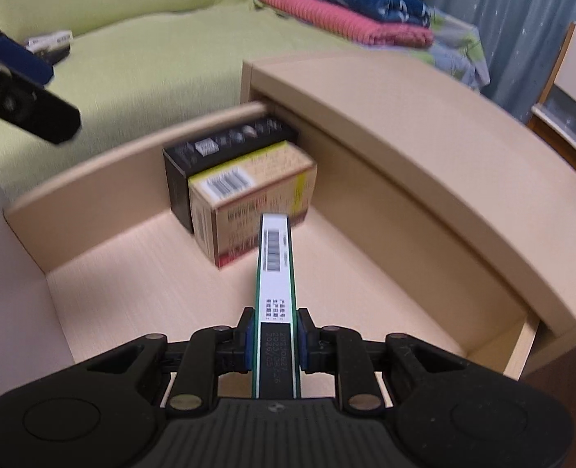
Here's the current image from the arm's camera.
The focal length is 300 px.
For the point at <9, 219> versus the point at <124, 107>, closer to the camera is the point at <9, 219>.
Checking the point at <446, 463> against the point at <299, 5>, the one with less depth is the point at <446, 463>.
The z-distance from the camera to the point at <212, 143> is 249 millimetres.
The range from the camera to the point at <437, 462> is 35 millimetres.
The point at <274, 246> has a depth from the camera of 145 millimetres.
The 3D distance between the point at <299, 5> and the point at <124, 107> comes to 656 millimetres.
